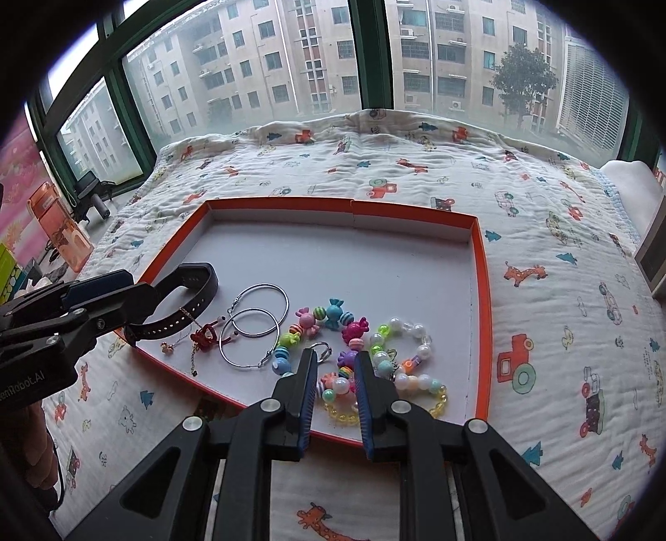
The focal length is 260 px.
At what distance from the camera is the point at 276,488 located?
115 mm

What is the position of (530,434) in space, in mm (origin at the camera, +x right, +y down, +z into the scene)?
(127, 94, 108)

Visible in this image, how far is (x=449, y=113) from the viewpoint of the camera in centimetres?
35.2

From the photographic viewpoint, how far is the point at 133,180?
57.2 centimetres

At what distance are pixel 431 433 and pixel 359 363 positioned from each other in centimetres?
5.2

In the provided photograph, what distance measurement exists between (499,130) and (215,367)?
22.35 inches

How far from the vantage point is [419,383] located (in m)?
0.139

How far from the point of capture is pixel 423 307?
181 millimetres

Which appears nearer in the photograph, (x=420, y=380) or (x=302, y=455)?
(x=302, y=455)

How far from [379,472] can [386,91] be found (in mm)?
490

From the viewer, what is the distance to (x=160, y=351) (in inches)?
7.25

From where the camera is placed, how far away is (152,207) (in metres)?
0.356

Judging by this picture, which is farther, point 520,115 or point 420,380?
point 520,115

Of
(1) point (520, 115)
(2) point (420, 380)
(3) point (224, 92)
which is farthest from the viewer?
(3) point (224, 92)

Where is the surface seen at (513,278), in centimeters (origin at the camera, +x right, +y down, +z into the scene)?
(15.7, -0.8, 18.5)

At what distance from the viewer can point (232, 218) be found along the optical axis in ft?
0.927

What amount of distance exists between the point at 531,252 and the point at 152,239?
479 millimetres
